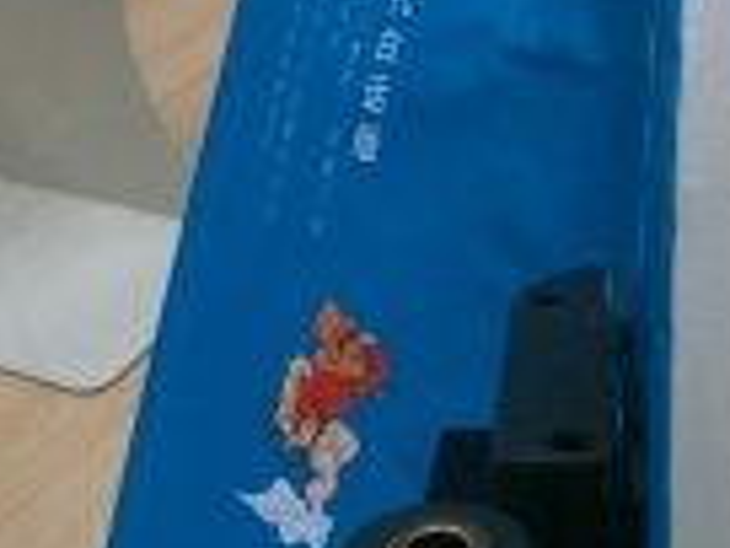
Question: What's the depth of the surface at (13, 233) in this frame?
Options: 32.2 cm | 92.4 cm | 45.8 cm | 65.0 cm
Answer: 45.8 cm

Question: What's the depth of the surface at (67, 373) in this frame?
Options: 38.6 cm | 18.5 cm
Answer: 38.6 cm

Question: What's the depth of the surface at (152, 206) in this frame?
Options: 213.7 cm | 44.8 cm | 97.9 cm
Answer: 44.8 cm

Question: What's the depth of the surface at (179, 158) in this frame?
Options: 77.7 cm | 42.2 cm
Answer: 42.2 cm

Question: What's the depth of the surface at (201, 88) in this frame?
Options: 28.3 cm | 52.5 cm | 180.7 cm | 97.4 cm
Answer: 52.5 cm

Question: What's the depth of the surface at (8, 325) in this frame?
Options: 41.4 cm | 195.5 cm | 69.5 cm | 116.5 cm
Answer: 41.4 cm

